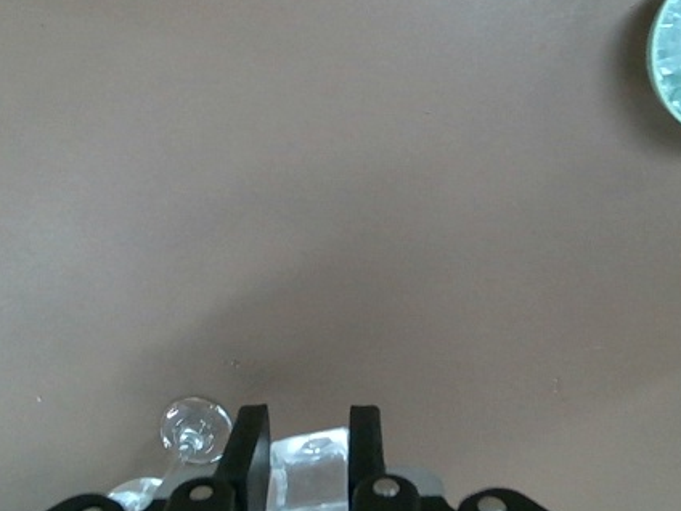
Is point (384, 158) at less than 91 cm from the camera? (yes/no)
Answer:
yes
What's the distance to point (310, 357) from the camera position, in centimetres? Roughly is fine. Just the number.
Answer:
56
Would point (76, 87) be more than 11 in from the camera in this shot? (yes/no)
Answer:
yes
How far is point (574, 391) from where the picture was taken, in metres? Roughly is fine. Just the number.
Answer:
0.55
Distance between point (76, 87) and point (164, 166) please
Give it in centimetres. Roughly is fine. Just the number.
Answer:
10
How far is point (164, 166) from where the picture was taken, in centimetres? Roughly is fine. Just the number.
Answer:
52
